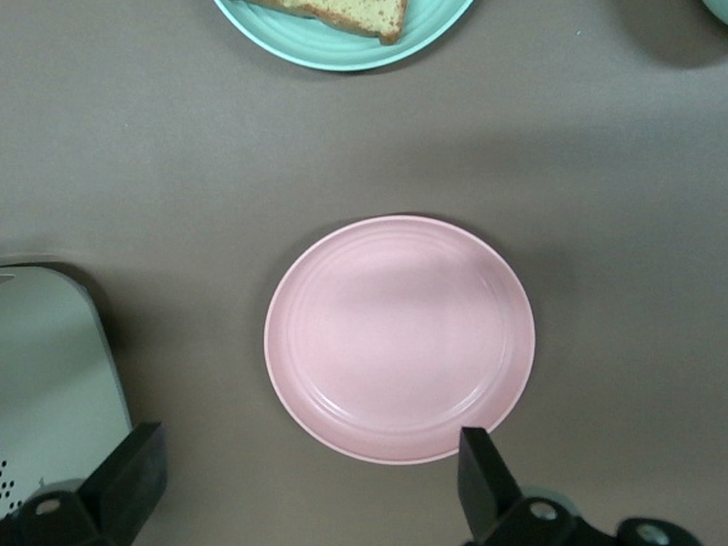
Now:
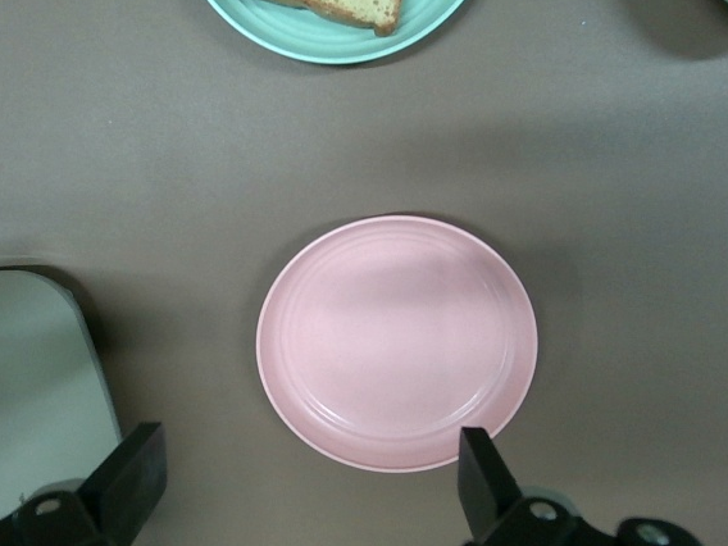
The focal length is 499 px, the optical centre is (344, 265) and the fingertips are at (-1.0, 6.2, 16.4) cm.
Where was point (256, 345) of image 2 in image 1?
[264, 341]
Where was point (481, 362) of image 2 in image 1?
[480, 358]
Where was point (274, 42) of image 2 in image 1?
[284, 50]
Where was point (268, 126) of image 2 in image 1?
[277, 129]
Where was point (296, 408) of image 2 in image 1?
[302, 402]
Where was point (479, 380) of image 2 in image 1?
[479, 375]
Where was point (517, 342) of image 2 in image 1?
[515, 340]
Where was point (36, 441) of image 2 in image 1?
[55, 429]
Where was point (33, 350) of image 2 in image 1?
[52, 343]
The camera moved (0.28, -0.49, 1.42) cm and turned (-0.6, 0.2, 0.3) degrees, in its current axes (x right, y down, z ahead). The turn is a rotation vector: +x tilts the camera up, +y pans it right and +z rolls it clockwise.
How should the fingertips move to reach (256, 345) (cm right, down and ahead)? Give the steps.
Same point in image 1: (264, 341)
Lens distortion: small, but the shift is too small to rely on once the turn is undone
Estimated depth ≈ 38.4 cm
Right of the camera = (x − centre x) × depth ÷ focal length = (256 − 344) × 38.4 ÷ 499 = -6.8 cm
Down from the camera = (y − centre y) × depth ÷ focal length = (345 − 265) × 38.4 ÷ 499 = 6.2 cm
Offset = (right, down, depth) − fingertips = (-6.8, 6.2, 38.4) − (-1.0, 6.2, 16.4) = (-5.8, 0.0, 22.0) cm
Between the fingers? no
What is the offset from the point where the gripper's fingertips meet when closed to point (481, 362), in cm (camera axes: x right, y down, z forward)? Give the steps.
Same point in image 1: (480, 358)
Lens distortion: small
With the camera's turn undone = (480, 358) rotated by (0.6, -0.2, -0.3) degrees = (478, 352)
Shift in y = 352 − 362 = -10 px
Pixels from centre = 352 − 265 = 87 px
Depth = (focal length × move down − pixels from centre × move ahead) ÷ shift = (499 × (-0.49) − 87 × 1.42) ÷ (-10) = (-244.51 − 123.54) ÷ (-10) = -368.05 ÷ (-10) = 36.8 cm
Right of the camera = (x − centre x) × depth ÷ focal length = (481 − 344) × 36.8 ÷ 499 = 10.1 cm
Down from the camera = (y − centre y) × depth ÷ focal length = (362 − 265) × 36.8 ÷ 499 = 7.2 cm
Offset = (right, down, depth) − fingertips = (10.1, 7.2, 36.8) − (-1.0, 6.2, 16.4) = (11.1, 1.0, 20.4) cm
Between the fingers? no
